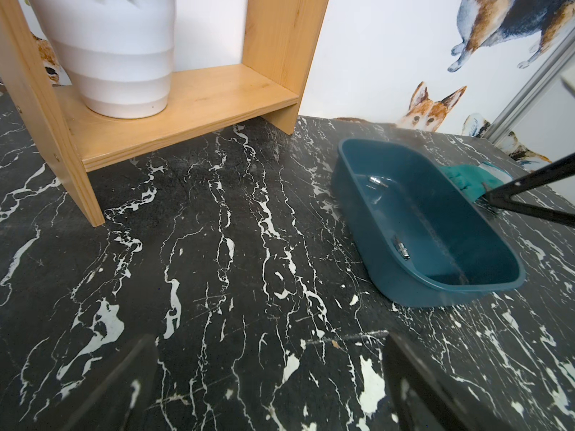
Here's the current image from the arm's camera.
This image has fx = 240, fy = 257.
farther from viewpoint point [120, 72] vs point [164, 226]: Point [164, 226].
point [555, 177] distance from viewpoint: 24.6 centimeters.
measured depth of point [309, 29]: 36.8 centimeters.
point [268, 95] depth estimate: 39.8 centimeters.
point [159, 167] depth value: 33.0 centimeters.
